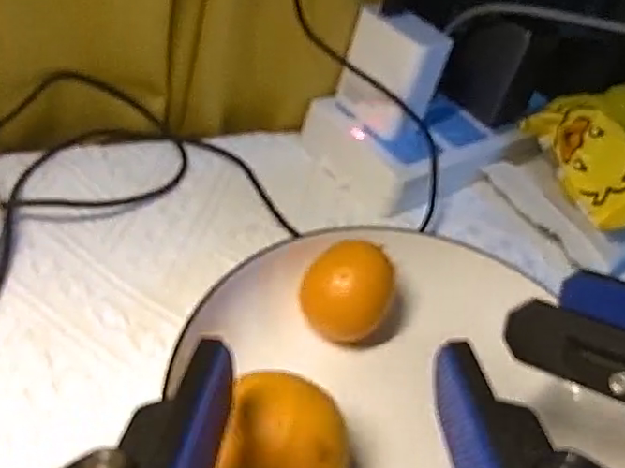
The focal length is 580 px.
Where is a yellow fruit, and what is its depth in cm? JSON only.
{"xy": [346, 291], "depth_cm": 19.2}
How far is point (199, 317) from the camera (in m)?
0.175
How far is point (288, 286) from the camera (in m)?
0.206
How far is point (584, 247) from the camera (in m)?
0.286
